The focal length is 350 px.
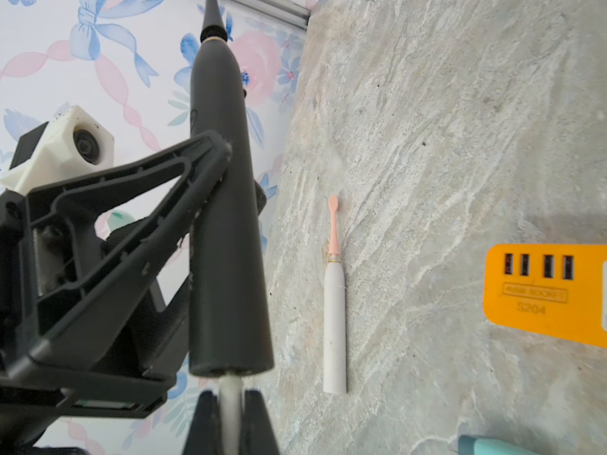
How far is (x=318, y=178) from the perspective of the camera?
53.8cm

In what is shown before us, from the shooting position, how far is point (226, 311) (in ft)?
0.317

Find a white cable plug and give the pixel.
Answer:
(229, 384)

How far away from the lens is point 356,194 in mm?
455

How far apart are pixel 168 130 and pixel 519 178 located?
0.545m

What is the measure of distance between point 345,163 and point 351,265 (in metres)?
0.129

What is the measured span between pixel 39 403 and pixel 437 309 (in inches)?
11.80

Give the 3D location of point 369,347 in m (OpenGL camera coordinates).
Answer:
(0.064, -0.115, -0.392)

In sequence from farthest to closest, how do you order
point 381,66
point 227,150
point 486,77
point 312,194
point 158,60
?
point 158,60
point 312,194
point 381,66
point 486,77
point 227,150

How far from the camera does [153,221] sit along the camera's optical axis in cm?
10.5

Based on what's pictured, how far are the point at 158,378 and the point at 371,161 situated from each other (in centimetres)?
36.0

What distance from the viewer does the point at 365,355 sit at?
1.293ft

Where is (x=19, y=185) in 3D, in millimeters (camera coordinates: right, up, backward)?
(-130, 18, -141)

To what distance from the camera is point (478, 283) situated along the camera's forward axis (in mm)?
304

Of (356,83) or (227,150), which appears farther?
(356,83)

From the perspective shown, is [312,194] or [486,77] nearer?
[486,77]

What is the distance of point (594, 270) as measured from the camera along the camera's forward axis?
0.218 meters

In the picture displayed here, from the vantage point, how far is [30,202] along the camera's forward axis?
11.4cm
